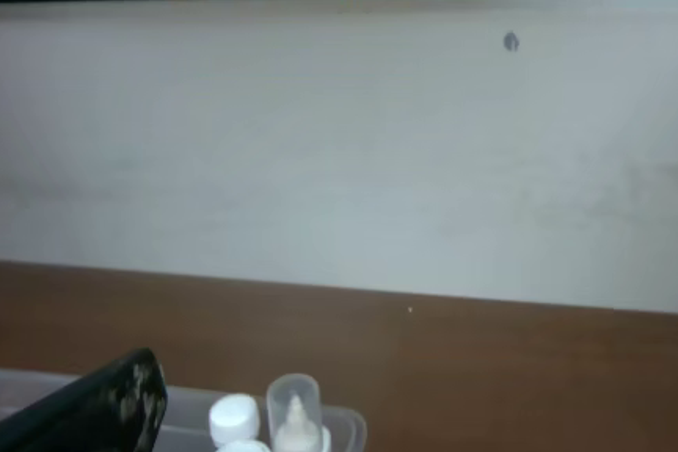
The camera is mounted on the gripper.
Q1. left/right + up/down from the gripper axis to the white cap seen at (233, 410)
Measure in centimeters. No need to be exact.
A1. Aligning the claw with the white cap seen at (233, 410) in the gripper's own frame takes 11 centimeters to the left and 19 centimeters down.

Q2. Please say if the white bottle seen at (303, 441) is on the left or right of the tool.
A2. Easy: left.

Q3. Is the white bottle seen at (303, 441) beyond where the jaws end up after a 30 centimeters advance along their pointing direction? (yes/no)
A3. no

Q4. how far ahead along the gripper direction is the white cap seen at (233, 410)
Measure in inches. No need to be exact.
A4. About 6 inches, forward only.

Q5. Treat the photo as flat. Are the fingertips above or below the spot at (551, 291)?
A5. In the photo, the fingertips are below the spot at (551, 291).

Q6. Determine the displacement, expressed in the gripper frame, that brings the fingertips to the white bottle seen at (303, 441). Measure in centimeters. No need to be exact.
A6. It's 6 centimeters to the left, 19 centimeters down and 14 centimeters forward in the gripper's frame.

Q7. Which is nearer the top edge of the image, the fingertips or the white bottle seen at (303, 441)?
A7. The fingertips are closer to the top edge than the white bottle seen at (303, 441).

